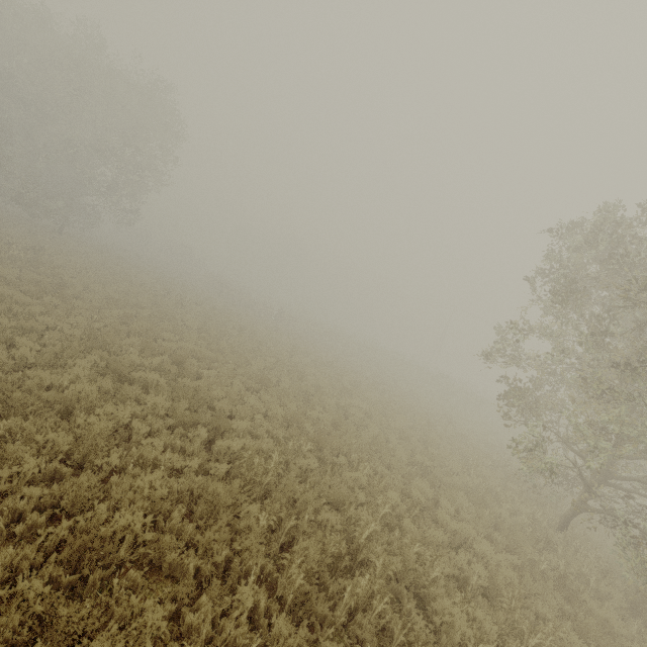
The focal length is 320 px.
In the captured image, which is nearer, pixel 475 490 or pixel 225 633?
pixel 225 633

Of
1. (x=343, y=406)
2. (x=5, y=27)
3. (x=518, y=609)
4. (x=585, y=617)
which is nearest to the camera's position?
(x=518, y=609)

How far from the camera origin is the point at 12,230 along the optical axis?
21.2 metres

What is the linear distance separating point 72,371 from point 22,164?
1078 inches

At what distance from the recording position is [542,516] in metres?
11.3

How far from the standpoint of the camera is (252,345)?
19.5m

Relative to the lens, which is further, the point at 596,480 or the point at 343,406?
the point at 343,406

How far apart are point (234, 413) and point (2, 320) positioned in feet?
22.5

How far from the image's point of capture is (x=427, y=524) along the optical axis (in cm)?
854

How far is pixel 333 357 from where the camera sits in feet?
84.2

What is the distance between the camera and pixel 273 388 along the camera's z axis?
500 inches

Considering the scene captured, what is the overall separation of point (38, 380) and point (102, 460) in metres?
2.89

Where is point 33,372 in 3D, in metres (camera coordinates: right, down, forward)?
(-6.65, 1.13, 7.43)

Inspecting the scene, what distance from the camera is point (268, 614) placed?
15.4 ft

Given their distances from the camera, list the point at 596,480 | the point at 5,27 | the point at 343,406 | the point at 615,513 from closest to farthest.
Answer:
1. the point at 615,513
2. the point at 596,480
3. the point at 343,406
4. the point at 5,27

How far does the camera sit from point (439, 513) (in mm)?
8617

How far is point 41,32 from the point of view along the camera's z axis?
86.6 ft

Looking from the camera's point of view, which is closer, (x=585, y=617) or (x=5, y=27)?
(x=585, y=617)

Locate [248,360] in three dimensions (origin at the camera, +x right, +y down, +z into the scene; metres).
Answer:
(-3.54, 1.73, 15.21)

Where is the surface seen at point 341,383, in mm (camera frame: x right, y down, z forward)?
(1092, 3713, 19969)

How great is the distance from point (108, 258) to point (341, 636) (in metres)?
31.4
